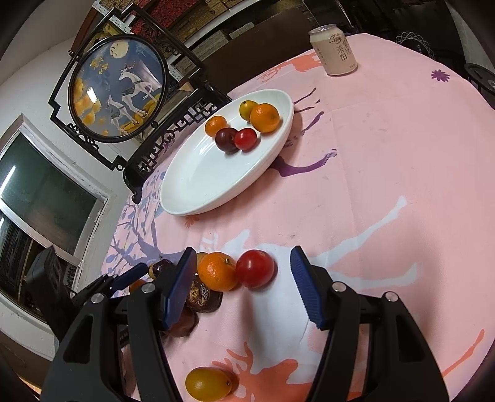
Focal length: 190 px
- Of the red fruit @ 255,268 or the can @ 336,51, which one would someone be wrong to call the one on the left in this photo?
- the can
- To focus on the red fruit @ 255,268 instead of the can @ 336,51, should a photographer set the lens farther or nearer?
- nearer
- If a tool must reach the can @ 336,51 from the side not facing the red fruit @ 255,268, is that left or right, from the camera's view?
- right
- Does reaching the can @ 336,51 with the camera take a longer move than reaching the red fruit @ 255,268?
- yes
